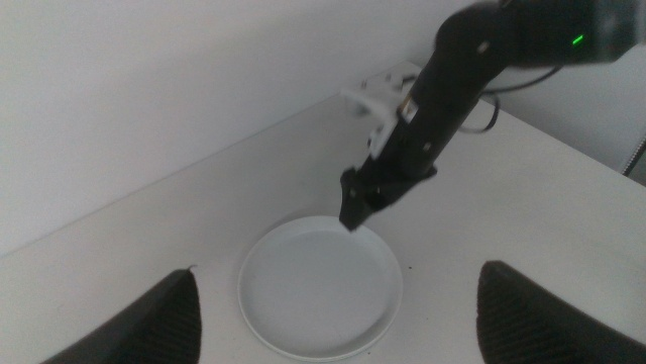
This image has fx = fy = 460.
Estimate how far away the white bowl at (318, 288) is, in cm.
55.3
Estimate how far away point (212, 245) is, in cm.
59.6
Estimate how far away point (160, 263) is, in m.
0.578
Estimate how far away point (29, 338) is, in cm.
50.9
